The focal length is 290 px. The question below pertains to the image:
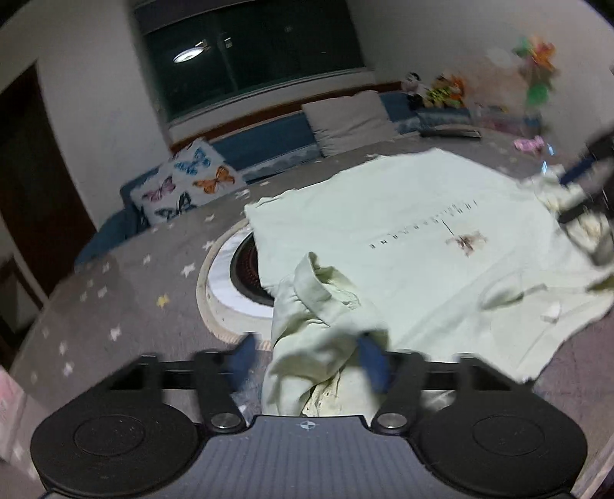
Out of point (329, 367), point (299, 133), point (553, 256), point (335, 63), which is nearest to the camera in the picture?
point (329, 367)

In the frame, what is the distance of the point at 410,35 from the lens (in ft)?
5.464

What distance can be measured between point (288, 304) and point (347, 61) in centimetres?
314.3

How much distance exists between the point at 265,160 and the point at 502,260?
186.1 cm

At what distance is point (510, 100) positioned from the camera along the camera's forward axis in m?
1.250

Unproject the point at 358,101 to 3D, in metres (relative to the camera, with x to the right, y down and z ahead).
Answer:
(0.339, -1.183, 1.749)

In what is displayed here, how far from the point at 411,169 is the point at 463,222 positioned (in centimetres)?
19.0

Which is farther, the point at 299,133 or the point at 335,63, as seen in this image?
the point at 335,63

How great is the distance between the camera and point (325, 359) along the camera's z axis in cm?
16.3

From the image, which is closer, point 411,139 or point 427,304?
point 427,304

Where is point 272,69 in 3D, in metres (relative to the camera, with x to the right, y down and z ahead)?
(-0.374, -1.930, 2.249)

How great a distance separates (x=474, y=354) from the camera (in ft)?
0.525

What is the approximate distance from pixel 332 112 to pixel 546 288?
6.222 feet

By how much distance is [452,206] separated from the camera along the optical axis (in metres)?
0.315

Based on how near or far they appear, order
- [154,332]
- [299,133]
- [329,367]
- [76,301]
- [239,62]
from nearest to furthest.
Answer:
[329,367] → [154,332] → [76,301] → [299,133] → [239,62]

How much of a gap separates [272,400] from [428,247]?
206 millimetres

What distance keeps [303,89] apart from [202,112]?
3.152 ft

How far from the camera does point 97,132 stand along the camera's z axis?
1.429m

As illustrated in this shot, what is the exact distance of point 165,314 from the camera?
0.293 metres

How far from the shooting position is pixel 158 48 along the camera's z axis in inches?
69.41

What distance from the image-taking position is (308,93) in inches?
91.90

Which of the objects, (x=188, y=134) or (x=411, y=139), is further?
(x=188, y=134)

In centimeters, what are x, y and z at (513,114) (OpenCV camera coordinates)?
(111.5, -85.6, 110.0)
